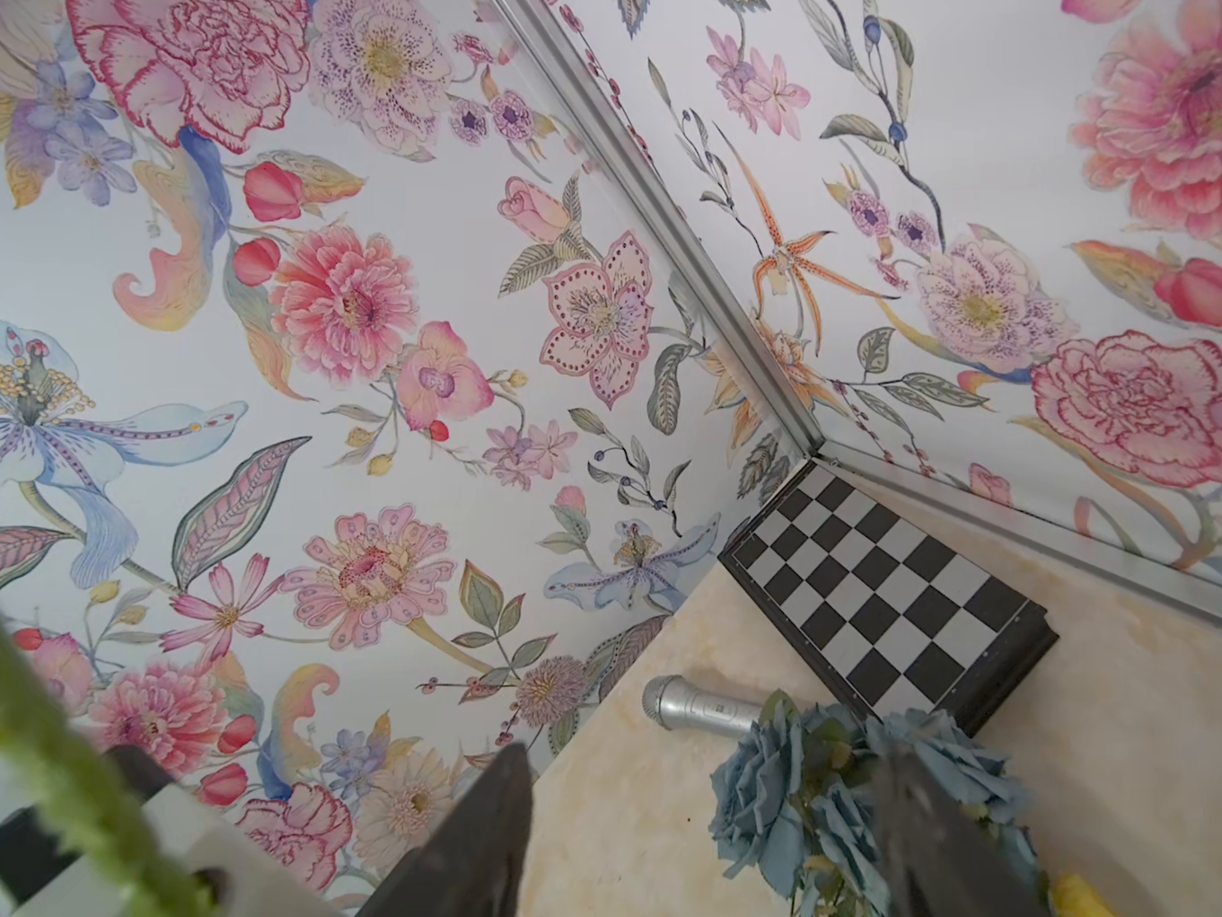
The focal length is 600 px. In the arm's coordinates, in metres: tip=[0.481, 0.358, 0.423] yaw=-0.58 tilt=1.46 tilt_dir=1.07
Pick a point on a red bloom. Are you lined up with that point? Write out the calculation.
Red bloom: pixel (1209, 294)
Going straight down, the gripper lands: below the picture
Offset right in the picture ≈ 0.200 m
Offset up in the picture ≈ 0.238 m
Picture right, in the arm's axes = (cos(yaw), sin(yaw)) = (cos(-0.58), sin(-0.58)) = (0.836, -0.548)
Picture up, in the arm's axes = (-sin(yaw), cos(yaw)) = (0.548, 0.836)
Move = offset right * picture right + offset up * picture up = 0.200 * (0.836, -0.548) + 0.238 * (0.548, 0.836) = (0.298, 0.089) m
Goal = tip + move = (0.481, 0.358) + (0.298, 0.089) = (0.779, 0.447) m
Length of the move = sqrt(0.298^2 + 0.089^2) = 0.311 m
Lined up (within 0.02 m)? 0.311 >= 0.02, so no
